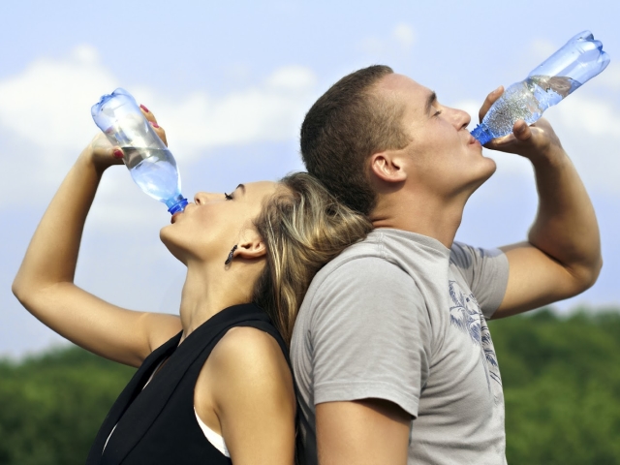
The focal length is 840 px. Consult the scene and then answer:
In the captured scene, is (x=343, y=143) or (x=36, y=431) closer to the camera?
(x=343, y=143)

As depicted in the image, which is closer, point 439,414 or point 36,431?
point 439,414

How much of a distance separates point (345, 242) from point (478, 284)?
891 millimetres

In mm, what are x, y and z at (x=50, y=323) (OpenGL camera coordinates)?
(-1146, -401, -3699)

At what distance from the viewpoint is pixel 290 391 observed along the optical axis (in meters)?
2.67

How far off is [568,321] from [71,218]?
37.7 ft

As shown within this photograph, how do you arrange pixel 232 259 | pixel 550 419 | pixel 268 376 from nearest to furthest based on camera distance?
pixel 268 376 → pixel 232 259 → pixel 550 419

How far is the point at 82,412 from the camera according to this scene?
975 centimetres

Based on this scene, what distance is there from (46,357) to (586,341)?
26.9 ft

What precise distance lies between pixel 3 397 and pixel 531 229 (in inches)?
304

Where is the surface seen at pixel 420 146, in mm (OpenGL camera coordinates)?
(401, 310, -3023)

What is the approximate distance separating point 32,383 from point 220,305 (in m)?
8.18

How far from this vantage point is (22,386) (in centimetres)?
1014

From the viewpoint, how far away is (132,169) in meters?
3.75

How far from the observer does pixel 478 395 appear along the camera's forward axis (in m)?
2.67

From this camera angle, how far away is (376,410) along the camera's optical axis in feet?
7.75

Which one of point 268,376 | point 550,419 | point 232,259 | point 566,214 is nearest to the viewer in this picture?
point 268,376

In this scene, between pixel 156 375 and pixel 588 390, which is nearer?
pixel 156 375

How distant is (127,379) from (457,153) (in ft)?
27.6

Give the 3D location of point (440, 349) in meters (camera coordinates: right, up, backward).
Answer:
(0.41, -0.36, -2.61)

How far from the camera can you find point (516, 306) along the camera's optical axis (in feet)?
12.3

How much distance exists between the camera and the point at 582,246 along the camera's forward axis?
3812 millimetres

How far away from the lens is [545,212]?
383cm
